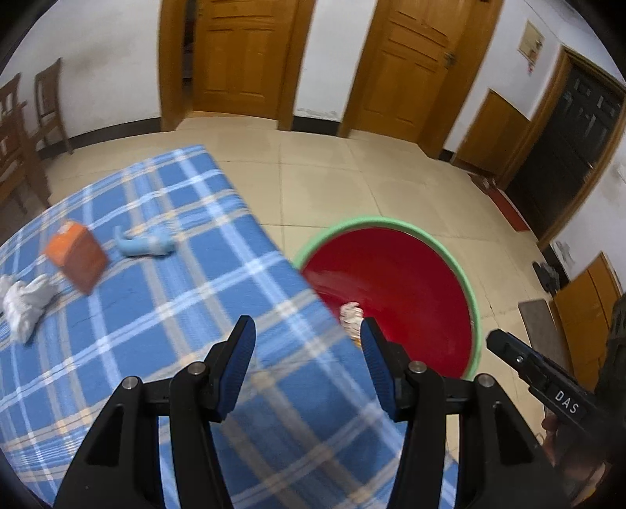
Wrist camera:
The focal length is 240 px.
| camera range to point x=186, y=392 | 59 mm |
| which farther point x=257, y=463 vs point x=358, y=228 | point x=358, y=228 |
| farther target (point x=368, y=396, point x=251, y=78) | point x=251, y=78 |
| distance from camera to point x=363, y=58 | 1201 mm |
